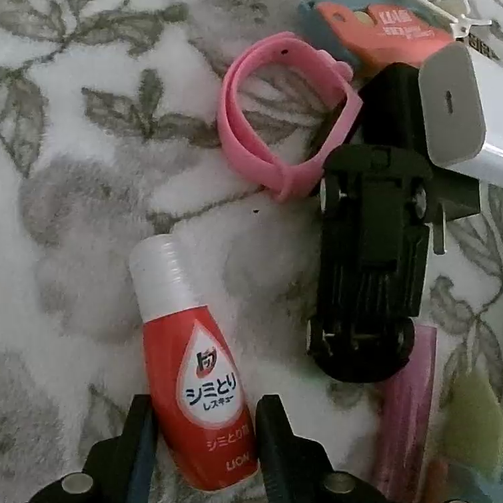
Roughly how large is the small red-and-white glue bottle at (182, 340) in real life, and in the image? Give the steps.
Real size ≈ 7.8 cm
Endpoints: (155, 235), (222, 488)
Apparent size = √((222 − 155)² + (488 − 235)²) = 262 px
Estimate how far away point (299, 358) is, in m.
0.134
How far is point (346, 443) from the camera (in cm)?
13.3
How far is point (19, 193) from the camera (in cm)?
12.6
